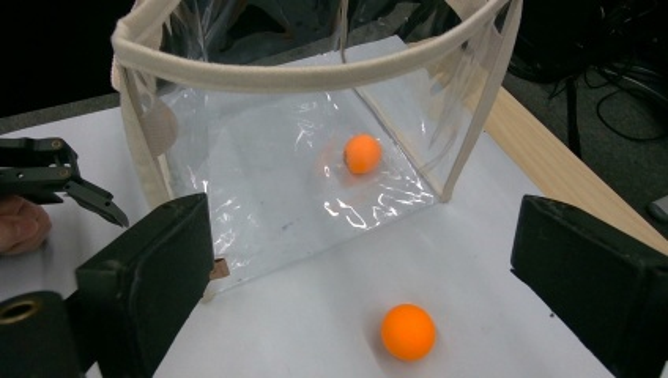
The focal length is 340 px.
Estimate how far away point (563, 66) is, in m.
1.364
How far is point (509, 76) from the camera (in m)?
1.451
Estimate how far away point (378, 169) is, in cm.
36.3
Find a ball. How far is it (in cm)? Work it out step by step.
Location: (408, 331)
Edges: (388, 352), (427, 313)
Span in pixels = √((427 − 388)² + (352 − 313)²) = 55 px
Real span ≈ 4.1 cm
Distance = focal length × real span / span in pixels = 340 × 4.1 / 55 = 25.3 cm
